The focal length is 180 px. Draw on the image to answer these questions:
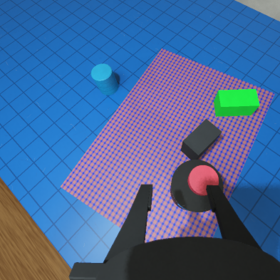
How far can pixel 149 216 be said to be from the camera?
12.09 inches

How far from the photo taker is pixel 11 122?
42.4cm

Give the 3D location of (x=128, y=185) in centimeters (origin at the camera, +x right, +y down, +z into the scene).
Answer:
(-1.8, 8.5, 33.2)

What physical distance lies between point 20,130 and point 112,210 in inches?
10.53

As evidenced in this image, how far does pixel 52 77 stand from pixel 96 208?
32.7 cm

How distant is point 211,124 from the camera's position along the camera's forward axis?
293mm

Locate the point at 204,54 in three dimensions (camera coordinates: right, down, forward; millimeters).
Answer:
(158, -205, 414)

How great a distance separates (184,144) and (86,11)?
0.49 meters

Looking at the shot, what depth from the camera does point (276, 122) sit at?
1.078ft

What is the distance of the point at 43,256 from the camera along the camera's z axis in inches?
35.94

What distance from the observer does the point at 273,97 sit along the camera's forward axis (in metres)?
0.35

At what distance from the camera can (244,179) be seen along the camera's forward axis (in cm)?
30.2

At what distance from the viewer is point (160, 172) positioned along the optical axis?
1.086 feet

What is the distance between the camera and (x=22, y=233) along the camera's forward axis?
968 mm

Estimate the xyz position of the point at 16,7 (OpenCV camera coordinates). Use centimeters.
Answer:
(-35.5, -38.7, 57.2)
